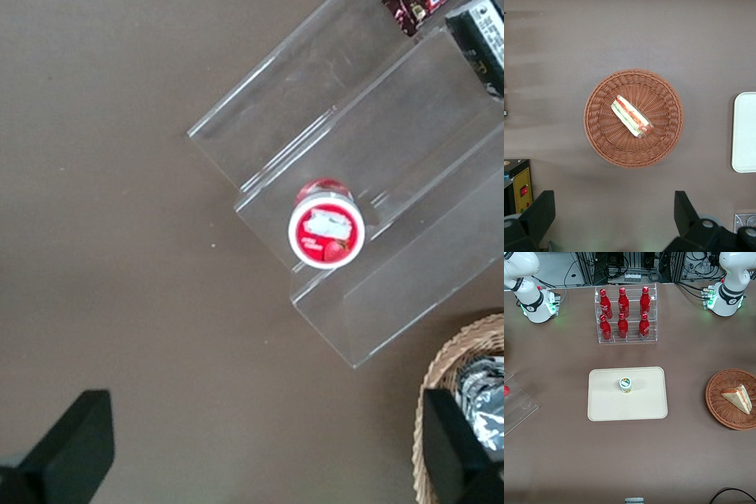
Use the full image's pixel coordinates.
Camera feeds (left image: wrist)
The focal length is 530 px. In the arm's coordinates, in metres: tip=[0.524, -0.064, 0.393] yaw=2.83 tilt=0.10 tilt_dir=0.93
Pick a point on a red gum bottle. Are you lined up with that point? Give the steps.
Red gum bottle: pixel (327, 225)
Spot straight below the gripper: (301, 214)
Gap right in the picture ≈ 0.020 m
Gap up in the picture ≈ -0.008 m
Picture right, in the arm's axes = (cos(yaw), sin(yaw)) = (cos(2.83), sin(2.83)) = (-0.952, 0.307)
Picture up, in the arm's axes = (-sin(yaw), cos(yaw)) = (-0.307, -0.952)
Move = gap right × picture right + gap up × picture up = 0.020 × (-0.952, 0.307) + (-0.008) × (-0.307, -0.952) = (-0.017, 0.014) m
Goal = tip + move = (0.524, -0.064) + (-0.017, 0.014) = (0.507, -0.050) m
Length of the move = √((-0.017)² + 0.014²) = 0.022 m
Lined up (within 0.02 m)? 0.022 ≥ 0.02, so no
